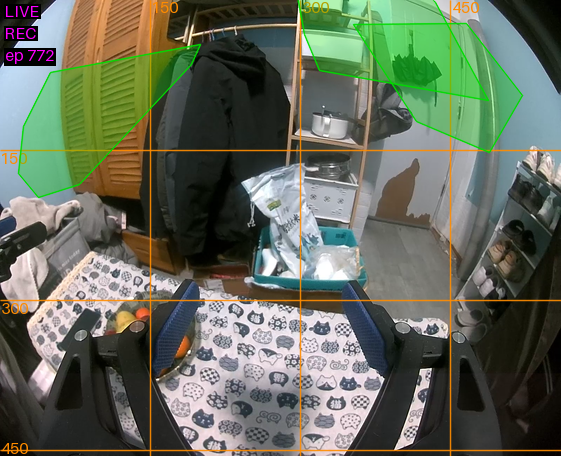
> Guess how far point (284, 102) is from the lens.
85.2 cm
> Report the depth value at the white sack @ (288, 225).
66.7 cm
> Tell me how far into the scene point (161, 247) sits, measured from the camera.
94.1 cm
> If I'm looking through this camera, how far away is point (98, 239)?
76.8 cm
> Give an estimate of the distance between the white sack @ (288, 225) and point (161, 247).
64.5 cm
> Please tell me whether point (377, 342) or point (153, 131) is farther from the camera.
point (153, 131)
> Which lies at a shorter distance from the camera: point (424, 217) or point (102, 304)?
point (102, 304)
